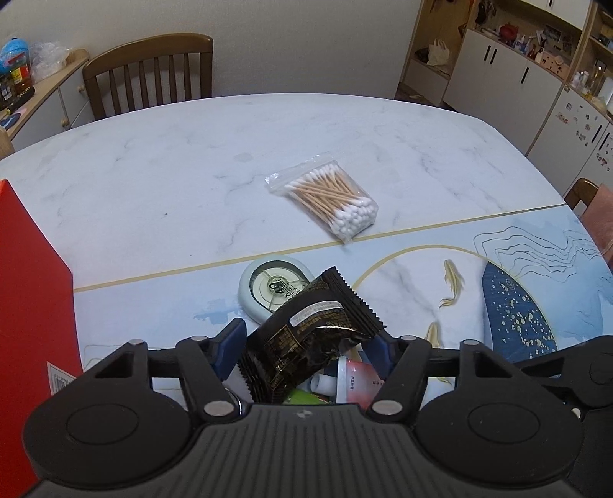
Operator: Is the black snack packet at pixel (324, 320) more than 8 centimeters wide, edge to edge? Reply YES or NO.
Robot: NO
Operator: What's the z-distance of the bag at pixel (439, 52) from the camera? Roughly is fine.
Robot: Looks like 202 centimeters.
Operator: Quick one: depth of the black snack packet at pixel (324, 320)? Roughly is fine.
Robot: It's roughly 13 centimeters from the lens.
